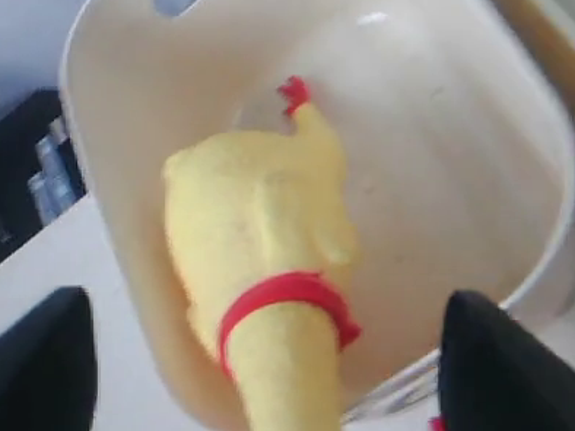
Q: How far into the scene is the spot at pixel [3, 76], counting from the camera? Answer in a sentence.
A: The spot at pixel [3, 76] has a depth from the camera of 65.0 cm.
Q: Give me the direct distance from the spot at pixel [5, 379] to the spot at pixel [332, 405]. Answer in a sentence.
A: Between the spot at pixel [5, 379] and the spot at pixel [332, 405], the distance is 16.7 cm.
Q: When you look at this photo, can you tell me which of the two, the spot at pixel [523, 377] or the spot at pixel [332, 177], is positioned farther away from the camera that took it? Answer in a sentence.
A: Of the spot at pixel [523, 377] and the spot at pixel [332, 177], the one sitting further away is the spot at pixel [332, 177].
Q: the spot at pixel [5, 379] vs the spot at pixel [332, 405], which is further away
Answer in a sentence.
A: From the camera's viewpoint, the farther of the spot at pixel [5, 379] and the spot at pixel [332, 405] is the spot at pixel [332, 405].
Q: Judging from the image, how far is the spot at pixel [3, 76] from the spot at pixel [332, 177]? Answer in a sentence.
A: A string stretched from the spot at pixel [3, 76] to the spot at pixel [332, 177] would measure 46.0 cm.
